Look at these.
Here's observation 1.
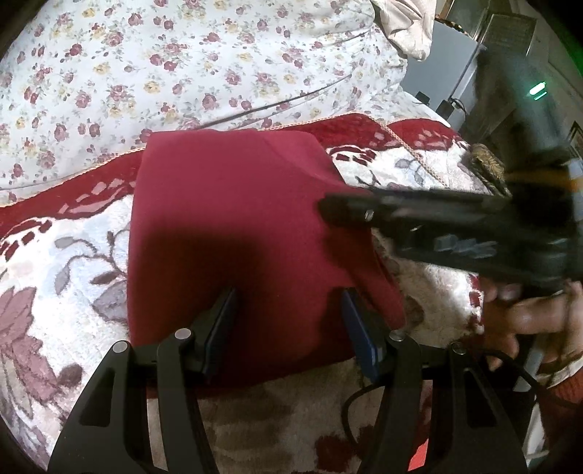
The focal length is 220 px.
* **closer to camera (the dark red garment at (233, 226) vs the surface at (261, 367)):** the surface at (261, 367)
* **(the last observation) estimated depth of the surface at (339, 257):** 13.7 centimeters
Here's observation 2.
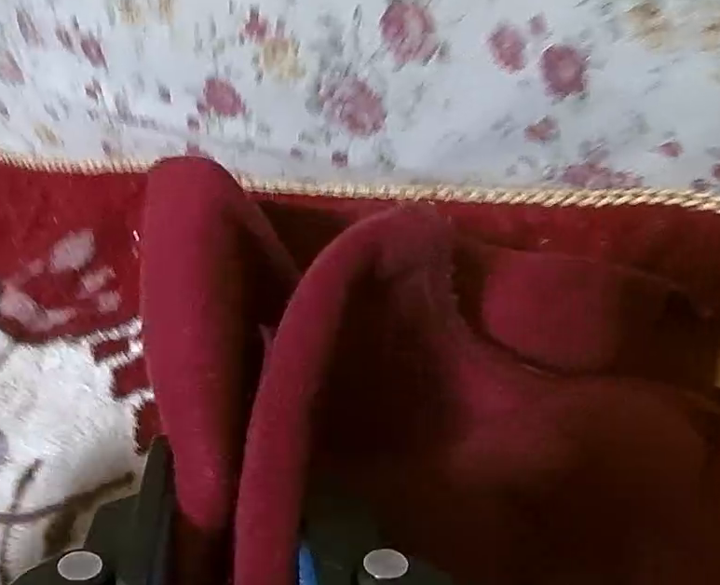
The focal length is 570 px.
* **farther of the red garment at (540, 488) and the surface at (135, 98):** the surface at (135, 98)
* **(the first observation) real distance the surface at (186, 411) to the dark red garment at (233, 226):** 10.7 centimeters
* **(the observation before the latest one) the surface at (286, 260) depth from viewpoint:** 13.1 centimeters
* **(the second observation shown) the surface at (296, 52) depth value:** 24.8 centimeters
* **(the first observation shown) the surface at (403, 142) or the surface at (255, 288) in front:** the surface at (255, 288)
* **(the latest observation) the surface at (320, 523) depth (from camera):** 9.2 centimeters
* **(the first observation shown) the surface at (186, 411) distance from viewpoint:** 4.1 centimeters
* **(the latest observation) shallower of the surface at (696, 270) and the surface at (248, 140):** the surface at (696, 270)
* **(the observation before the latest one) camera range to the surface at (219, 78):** 29.1 centimeters
